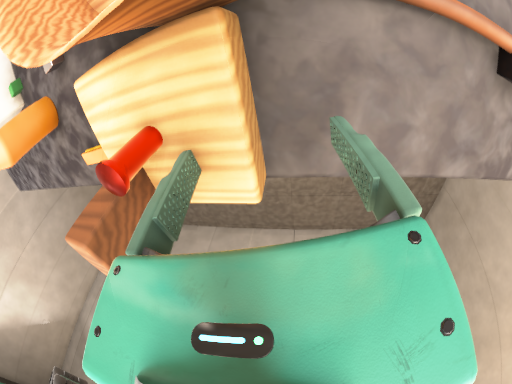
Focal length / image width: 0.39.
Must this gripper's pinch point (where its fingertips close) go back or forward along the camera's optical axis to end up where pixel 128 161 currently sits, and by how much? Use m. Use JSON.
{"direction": "back", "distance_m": 0.033}

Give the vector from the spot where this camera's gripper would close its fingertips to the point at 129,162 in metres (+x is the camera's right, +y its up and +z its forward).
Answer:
(-0.085, -0.016, -0.033)

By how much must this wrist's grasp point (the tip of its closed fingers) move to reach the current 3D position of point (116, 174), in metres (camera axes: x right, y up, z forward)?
(-0.086, -0.024, -0.045)

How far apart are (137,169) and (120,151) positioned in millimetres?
18

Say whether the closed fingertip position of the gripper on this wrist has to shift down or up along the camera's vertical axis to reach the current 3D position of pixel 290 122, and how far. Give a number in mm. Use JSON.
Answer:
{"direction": "up", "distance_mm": 26}

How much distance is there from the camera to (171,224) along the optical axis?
10.5cm

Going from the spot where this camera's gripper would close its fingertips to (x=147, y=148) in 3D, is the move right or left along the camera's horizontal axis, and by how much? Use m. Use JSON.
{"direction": "left", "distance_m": 0.081}

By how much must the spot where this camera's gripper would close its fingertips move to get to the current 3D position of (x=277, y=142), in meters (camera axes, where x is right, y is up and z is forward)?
(0.017, 0.012, 0.039)

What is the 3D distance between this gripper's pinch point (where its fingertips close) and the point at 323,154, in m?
0.073

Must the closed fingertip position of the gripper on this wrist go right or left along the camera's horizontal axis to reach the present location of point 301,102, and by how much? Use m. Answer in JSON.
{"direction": "right", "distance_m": 0.035}

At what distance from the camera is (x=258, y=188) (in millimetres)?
168

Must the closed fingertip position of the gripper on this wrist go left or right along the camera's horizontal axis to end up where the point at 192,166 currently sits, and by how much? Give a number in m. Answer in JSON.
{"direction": "left", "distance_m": 0.051}

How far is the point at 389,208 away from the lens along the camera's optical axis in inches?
2.66

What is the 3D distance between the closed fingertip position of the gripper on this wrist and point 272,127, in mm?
39

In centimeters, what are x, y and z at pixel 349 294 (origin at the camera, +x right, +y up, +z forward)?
(2.0, -2.2, 3.5)

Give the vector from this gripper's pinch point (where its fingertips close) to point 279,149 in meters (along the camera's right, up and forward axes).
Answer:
(0.019, 0.006, 0.044)

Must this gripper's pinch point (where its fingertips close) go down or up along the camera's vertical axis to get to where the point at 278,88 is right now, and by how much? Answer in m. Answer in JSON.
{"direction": "up", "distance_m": 0.049}

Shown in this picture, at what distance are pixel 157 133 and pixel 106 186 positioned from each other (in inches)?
2.23

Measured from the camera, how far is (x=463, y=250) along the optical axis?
2.481 feet

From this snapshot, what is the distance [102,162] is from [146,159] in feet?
0.117
